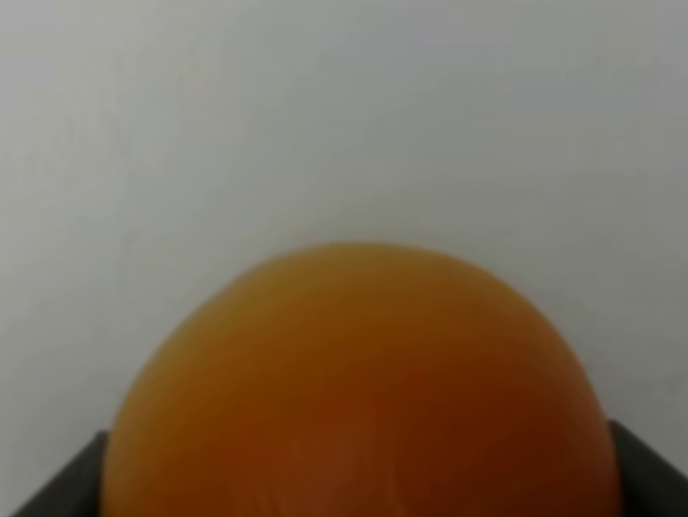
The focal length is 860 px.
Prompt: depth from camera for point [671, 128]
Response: 0.124 m.

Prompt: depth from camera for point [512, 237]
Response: 0.126 m.

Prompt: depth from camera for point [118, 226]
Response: 0.119 m.

